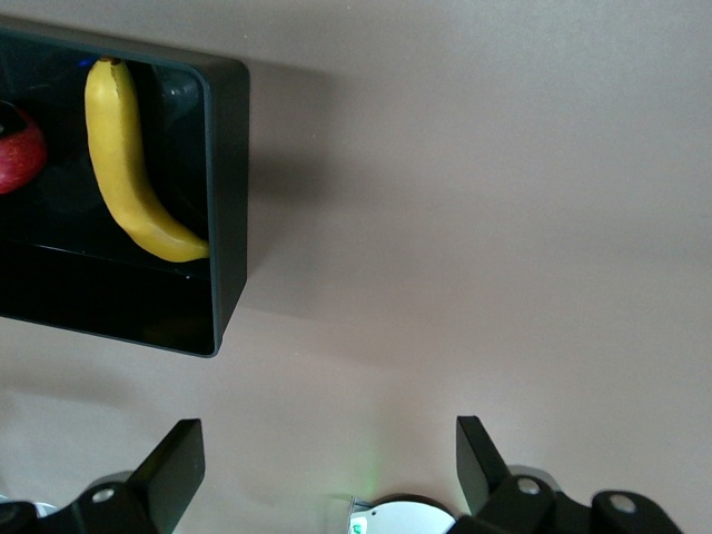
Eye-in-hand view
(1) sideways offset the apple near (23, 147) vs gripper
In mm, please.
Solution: left: 274 mm
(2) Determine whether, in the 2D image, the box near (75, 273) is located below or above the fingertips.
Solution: above
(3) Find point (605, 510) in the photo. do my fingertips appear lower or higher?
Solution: higher
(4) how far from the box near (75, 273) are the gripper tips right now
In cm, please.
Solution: roughly 39.8 cm
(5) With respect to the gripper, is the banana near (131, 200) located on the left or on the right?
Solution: left
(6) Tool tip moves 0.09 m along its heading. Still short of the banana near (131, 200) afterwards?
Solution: yes
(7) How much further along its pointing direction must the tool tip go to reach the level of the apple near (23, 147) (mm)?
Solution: roughly 222 mm
